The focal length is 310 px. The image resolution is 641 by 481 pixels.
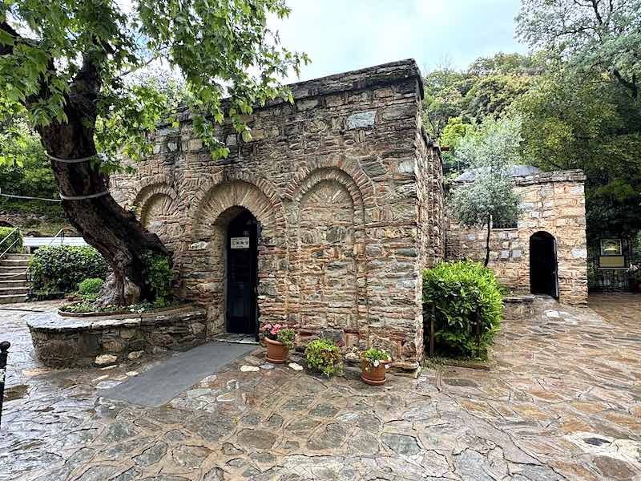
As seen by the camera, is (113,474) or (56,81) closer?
(113,474)

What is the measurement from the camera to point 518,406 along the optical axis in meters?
3.56

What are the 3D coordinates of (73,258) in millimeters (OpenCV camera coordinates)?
(-7694, 561, 9773)

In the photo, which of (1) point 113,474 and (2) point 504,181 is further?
(2) point 504,181

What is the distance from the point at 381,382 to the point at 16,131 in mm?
6407

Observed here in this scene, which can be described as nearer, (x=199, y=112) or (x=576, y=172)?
(x=199, y=112)

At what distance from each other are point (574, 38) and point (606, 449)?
16617 mm

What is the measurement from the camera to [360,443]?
9.32 feet

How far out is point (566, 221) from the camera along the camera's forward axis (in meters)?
9.32

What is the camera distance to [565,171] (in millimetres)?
9320

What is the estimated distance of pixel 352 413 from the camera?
3342 mm

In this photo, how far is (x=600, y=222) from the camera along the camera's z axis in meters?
13.1

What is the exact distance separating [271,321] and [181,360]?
56.3 inches

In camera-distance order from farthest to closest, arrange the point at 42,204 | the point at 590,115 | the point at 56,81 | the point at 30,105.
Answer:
1. the point at 42,204
2. the point at 590,115
3. the point at 30,105
4. the point at 56,81

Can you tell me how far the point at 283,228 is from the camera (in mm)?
5062

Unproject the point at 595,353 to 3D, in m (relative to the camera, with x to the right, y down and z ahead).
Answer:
(4.81, 1.97, 5.49)

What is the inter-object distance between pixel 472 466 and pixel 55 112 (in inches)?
200

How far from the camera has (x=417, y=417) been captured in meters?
3.29

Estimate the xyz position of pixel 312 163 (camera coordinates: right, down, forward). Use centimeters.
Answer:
(-12, -120, 488)

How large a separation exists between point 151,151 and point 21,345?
158 inches

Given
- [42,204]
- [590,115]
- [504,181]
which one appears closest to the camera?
[504,181]

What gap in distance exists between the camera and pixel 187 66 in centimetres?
384

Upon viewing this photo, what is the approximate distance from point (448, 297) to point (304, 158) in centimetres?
316
